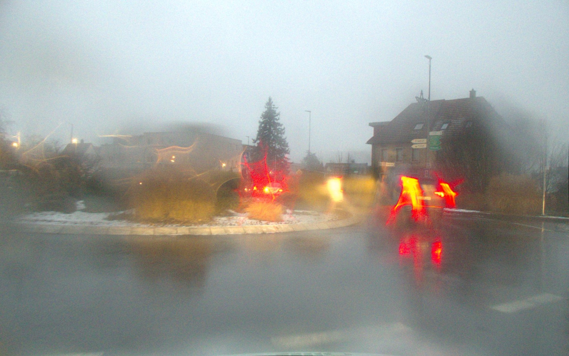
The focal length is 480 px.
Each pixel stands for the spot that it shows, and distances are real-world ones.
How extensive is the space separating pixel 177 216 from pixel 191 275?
1.51 m

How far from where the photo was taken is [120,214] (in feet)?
39.9

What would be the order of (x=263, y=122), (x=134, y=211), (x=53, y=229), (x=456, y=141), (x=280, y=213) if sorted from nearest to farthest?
(x=53, y=229) < (x=134, y=211) < (x=280, y=213) < (x=456, y=141) < (x=263, y=122)

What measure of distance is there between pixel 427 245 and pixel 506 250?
9.91 m

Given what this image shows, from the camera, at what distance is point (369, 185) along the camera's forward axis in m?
32.8

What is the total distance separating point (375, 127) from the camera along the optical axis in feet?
218

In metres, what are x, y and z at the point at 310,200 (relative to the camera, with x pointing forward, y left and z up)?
(18.08, -0.80, -0.91)

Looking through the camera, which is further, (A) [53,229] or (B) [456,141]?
(B) [456,141]

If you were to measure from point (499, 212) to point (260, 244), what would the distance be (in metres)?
16.7

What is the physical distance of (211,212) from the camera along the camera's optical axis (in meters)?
12.8

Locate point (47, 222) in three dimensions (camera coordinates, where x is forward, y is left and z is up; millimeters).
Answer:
(11260, 5680, -1058)

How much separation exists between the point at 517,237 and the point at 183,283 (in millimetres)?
19148

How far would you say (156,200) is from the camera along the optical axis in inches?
477

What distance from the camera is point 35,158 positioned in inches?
532

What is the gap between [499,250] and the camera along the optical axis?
990 inches

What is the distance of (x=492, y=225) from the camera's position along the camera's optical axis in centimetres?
2530

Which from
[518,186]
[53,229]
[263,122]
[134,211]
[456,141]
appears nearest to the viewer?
[53,229]

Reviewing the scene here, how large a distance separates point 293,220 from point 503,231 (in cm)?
1598

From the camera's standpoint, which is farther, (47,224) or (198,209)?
(198,209)

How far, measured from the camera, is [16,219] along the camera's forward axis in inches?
463

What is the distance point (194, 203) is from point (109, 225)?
2207 millimetres

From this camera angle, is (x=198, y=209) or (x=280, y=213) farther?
(x=280, y=213)

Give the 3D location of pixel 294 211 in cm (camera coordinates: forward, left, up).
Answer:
(1565, -18, -112)
